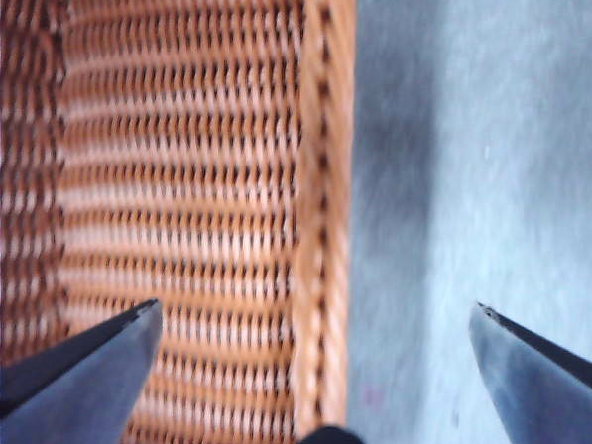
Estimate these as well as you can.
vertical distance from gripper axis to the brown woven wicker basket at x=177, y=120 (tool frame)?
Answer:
0.043 m up
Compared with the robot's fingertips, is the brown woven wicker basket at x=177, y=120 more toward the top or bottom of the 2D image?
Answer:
top
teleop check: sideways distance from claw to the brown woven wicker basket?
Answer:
0.068 m left
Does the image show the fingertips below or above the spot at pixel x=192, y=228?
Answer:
below
